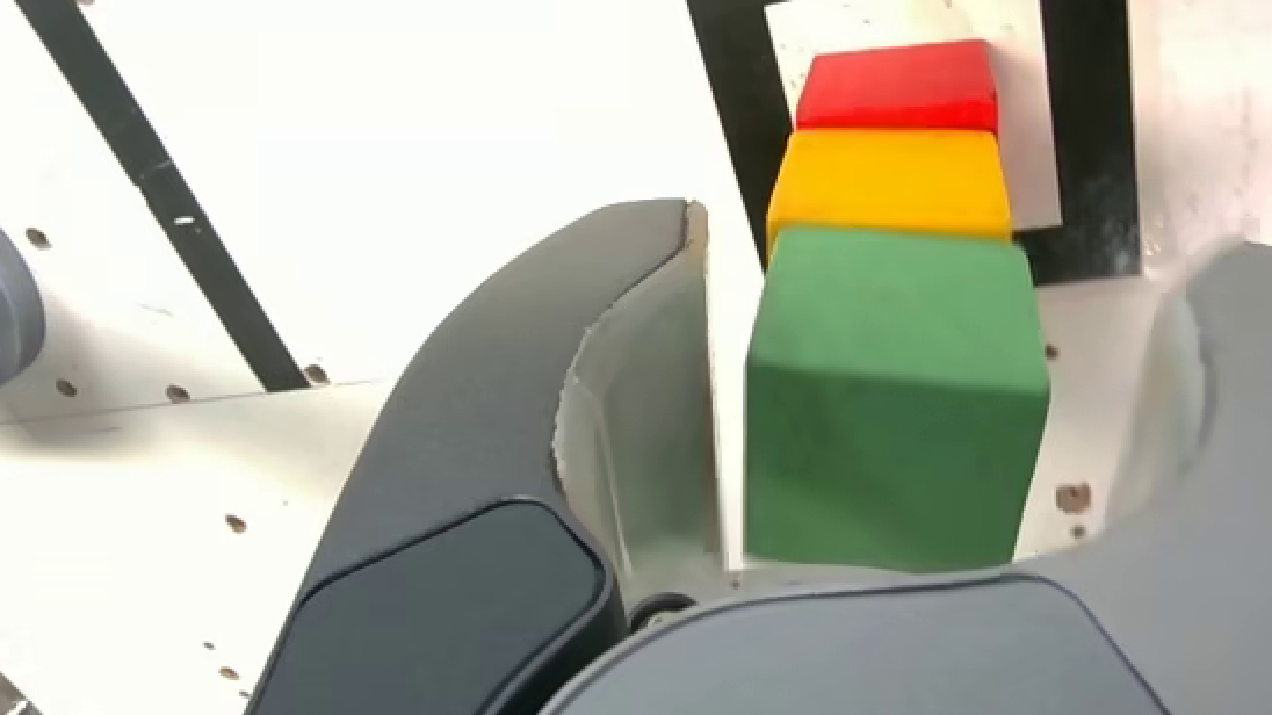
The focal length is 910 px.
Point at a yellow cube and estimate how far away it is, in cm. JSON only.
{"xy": [931, 182], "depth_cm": 15.4}
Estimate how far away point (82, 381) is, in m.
0.342
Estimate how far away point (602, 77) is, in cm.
23.4
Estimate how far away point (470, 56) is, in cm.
23.8
